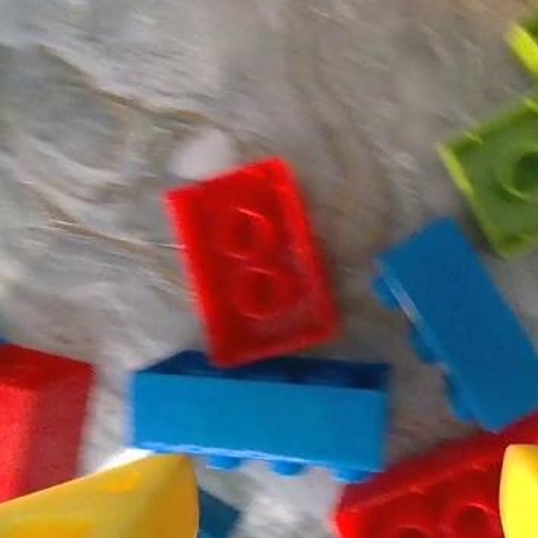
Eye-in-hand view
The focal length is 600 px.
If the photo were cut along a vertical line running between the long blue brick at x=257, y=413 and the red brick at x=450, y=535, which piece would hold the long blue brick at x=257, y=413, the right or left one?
left
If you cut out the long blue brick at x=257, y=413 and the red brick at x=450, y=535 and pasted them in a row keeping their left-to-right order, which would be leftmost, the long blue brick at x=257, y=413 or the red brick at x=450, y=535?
the long blue brick
